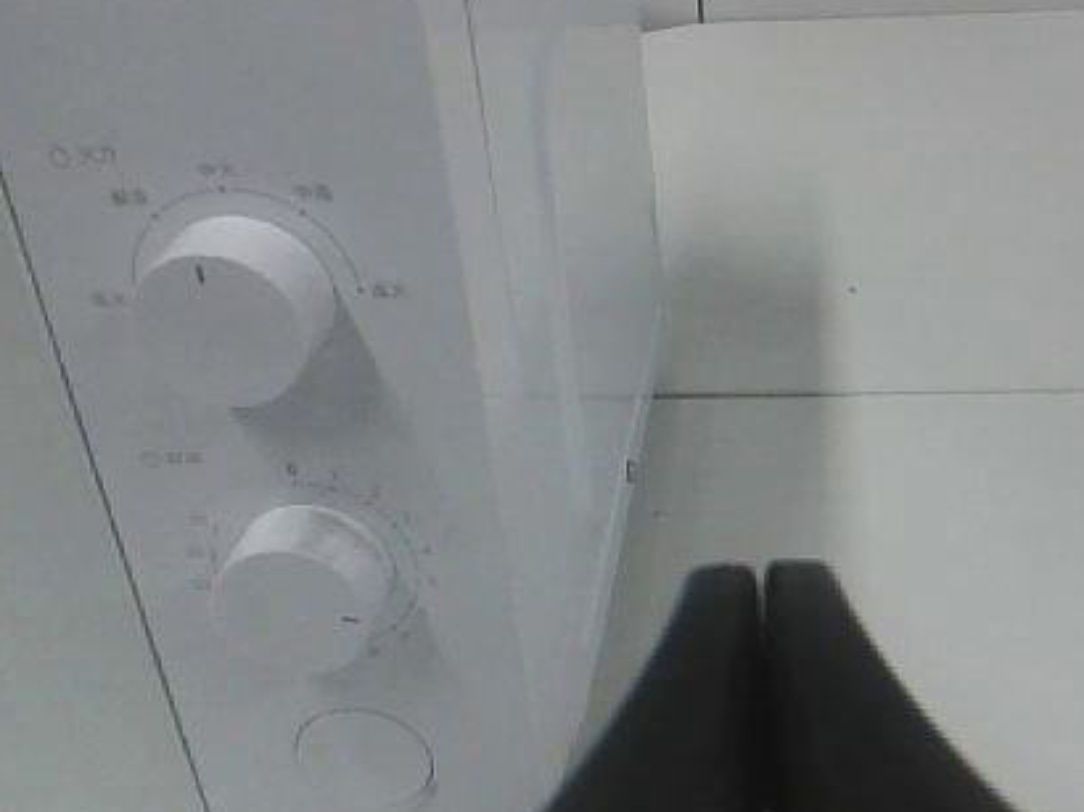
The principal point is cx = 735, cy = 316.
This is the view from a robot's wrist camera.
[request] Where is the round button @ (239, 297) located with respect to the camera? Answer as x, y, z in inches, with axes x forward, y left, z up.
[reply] (8.7, 3.2, 0.1)
